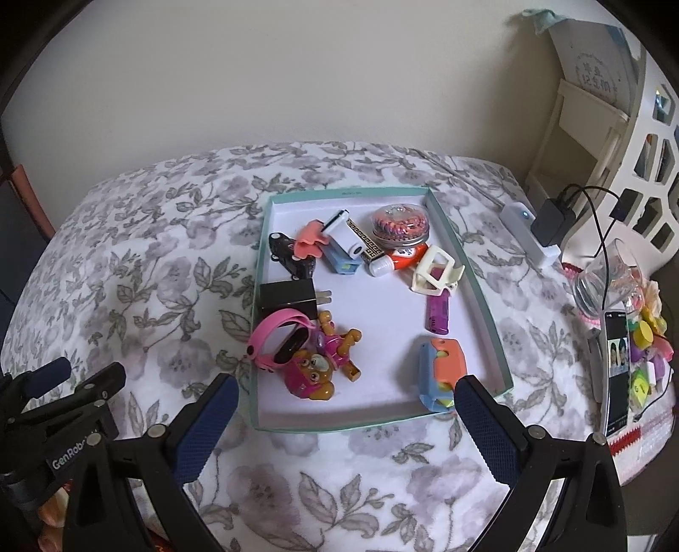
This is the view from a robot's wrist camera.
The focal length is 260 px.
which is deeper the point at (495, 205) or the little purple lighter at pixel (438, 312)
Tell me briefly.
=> Probably the point at (495, 205).
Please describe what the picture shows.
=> The picture shows a shallow open tray of assorted small objects resting on a floral-patterned cloth, with gripper jaws in the foreground and further household items at the right.
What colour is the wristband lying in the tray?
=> The wristband is pink.
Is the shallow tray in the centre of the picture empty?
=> No, the tray is not empty.
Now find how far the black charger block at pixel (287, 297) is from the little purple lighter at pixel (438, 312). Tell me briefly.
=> About 5.9 in, straight-line.
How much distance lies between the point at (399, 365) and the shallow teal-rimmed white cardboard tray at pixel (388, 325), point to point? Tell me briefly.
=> Estimated: 1.7 in.
